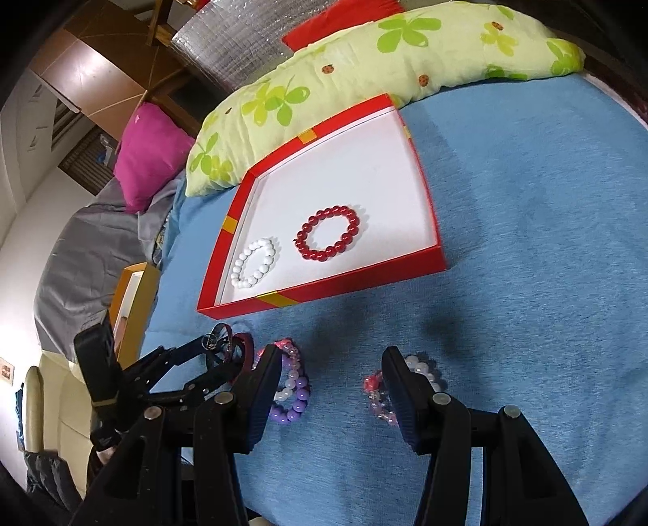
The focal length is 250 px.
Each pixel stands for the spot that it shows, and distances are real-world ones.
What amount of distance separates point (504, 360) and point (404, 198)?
15.1 centimetres

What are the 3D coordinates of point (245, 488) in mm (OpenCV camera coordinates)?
(-77, 189, 164)

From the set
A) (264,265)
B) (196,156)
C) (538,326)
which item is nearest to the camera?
(538,326)

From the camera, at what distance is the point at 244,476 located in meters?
0.170

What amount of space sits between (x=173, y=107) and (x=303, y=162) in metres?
0.830

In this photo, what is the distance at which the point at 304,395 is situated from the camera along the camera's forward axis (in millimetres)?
171

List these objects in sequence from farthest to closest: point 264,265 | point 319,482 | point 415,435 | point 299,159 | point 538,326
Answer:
point 299,159, point 264,265, point 319,482, point 538,326, point 415,435

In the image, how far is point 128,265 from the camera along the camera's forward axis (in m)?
0.639

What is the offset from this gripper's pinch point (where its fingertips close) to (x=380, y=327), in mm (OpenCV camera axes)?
(35, -8, 37)

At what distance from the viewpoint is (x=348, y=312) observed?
0.609 feet

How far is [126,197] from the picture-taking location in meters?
0.672

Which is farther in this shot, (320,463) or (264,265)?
(264,265)

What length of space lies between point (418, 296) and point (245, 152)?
15.89 inches

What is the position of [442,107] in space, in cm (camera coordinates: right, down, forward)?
(14.6, -22.8, 23.1)

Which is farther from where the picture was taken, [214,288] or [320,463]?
[214,288]

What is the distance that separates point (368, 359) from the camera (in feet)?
0.528

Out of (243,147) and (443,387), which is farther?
(243,147)

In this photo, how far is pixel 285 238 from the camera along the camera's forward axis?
26.7cm

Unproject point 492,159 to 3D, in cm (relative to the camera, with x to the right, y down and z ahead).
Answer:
(14.8, -11.3, 16.7)

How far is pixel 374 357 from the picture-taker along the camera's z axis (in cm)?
15.9

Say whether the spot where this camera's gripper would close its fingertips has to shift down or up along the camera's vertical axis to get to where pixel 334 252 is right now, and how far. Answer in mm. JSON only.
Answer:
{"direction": "up", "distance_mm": 65}

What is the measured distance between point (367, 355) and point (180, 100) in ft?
3.716

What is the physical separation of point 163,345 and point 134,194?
67.0cm

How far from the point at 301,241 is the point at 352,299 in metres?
0.085

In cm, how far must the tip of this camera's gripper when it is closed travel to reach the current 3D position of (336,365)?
4.9

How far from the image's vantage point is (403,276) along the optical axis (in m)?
0.166

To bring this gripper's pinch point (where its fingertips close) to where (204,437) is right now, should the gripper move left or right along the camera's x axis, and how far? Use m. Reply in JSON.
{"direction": "left", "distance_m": 0.037}
